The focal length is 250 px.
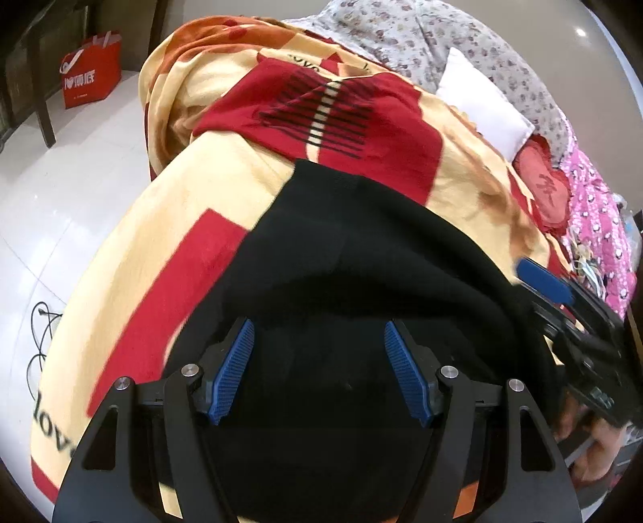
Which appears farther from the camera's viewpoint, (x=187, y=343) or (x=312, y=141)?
(x=312, y=141)

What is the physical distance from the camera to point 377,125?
0.21 m

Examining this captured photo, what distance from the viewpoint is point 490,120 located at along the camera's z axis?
0.52m

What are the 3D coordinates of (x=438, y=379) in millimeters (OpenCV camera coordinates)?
(40, 39, 70)

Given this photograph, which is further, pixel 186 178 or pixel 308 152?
pixel 308 152

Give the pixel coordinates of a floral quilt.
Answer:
[422, 44]

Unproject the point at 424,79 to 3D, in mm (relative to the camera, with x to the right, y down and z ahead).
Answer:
(328, -568, 556)

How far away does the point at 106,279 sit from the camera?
107 mm

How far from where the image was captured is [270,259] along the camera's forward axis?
13.6 centimetres

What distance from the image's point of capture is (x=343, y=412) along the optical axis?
112mm

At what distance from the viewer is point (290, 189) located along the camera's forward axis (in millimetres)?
176

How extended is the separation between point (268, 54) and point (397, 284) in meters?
0.33

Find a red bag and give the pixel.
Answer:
[90, 68]

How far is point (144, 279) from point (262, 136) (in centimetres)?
14.8

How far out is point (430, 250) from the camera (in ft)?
0.56

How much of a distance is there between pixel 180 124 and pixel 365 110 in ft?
0.80

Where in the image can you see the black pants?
(353, 250)

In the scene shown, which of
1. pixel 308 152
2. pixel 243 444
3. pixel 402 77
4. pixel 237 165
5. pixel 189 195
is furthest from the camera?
pixel 402 77

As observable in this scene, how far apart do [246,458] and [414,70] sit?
0.89 meters

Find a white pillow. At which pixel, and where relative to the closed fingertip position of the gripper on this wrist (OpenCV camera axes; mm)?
[482,109], offset (492, -496, 382)

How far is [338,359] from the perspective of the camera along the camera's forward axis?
0.12m
